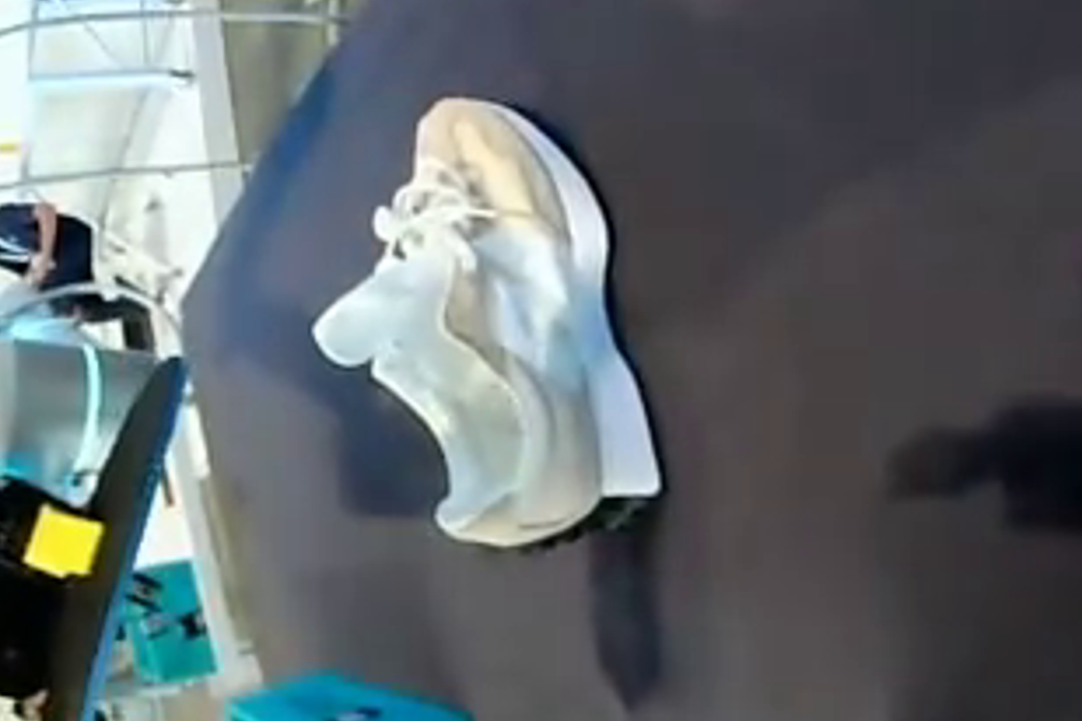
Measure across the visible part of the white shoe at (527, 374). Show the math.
True size ≈ 21.7 cm
Edge pixels: (403, 190), (609, 495)
Apparent size = √((609 - 403)² + (495 - 190)²) = 368 px
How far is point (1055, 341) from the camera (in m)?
0.224
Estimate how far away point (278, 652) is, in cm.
108.5
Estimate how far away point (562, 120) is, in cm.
42.4
